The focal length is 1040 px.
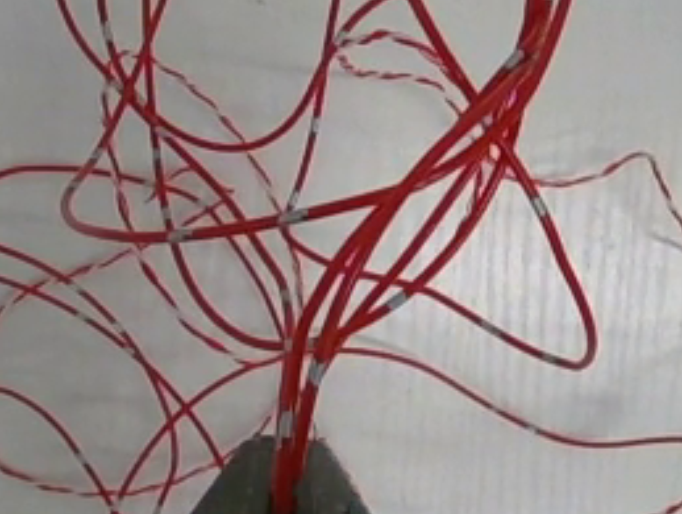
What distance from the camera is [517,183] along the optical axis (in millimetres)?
268

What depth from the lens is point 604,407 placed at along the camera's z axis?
0.275 metres

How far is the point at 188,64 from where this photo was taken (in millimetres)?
260

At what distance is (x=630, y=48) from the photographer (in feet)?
0.882

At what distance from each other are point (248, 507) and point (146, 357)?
160 millimetres

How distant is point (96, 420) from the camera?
0.264 meters

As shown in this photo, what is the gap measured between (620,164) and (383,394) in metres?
0.085

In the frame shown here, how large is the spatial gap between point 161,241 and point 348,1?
7.6 cm

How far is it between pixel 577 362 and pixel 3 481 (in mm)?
155

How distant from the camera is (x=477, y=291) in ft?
0.885

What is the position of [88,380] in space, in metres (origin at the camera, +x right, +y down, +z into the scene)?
(-0.067, 0.032, 0.263)

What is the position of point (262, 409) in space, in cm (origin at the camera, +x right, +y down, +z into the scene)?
(-2.3, 4.0, 26.7)

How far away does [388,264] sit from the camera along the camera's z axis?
10.52 inches

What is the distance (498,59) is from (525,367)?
79 mm

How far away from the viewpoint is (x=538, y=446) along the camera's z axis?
274mm

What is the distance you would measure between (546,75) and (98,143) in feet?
0.375

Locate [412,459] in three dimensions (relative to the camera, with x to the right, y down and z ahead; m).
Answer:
(0.017, 0.054, 0.272)

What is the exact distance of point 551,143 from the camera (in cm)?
26.9
